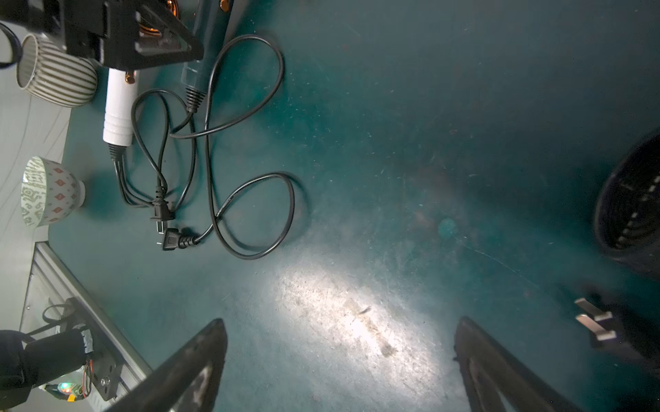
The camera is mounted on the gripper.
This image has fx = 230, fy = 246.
**Is pixel [69, 112] further back in the scene than the white hair dryer at [119, 107]?
(1) No
(2) Yes**
(2) Yes

**distance from the white hair dryer at [119, 107] to pixel [169, 44]?
(1) 4.5 in
(2) 9.7 in**
(2) 9.7 in

**Is pixel [317, 33] nearer the camera than pixel [603, 59], or is it the reverse?
(1) pixel [603, 59]
(2) pixel [317, 33]**
(1) pixel [603, 59]

**What distance separates pixel [402, 202] from the camera?
(1) 14.3 in
(2) 4.5 in
(3) 8.0 in**
(3) 8.0 in

**Which of these is closer to the viewer: pixel [169, 44] or pixel [498, 389]?
(1) pixel [498, 389]
(2) pixel [169, 44]**
(1) pixel [498, 389]

**How far does the camera sit from pixel [77, 41]?
(1) 6.8 in
(2) 3.7 in
(3) 12.3 in
(4) 2.1 in**
(1) 6.8 in

**What's the 3D distance pixel [317, 33] to pixel [603, 59]?
(1) 17.0 in
(2) 9.2 in**
(2) 9.2 in

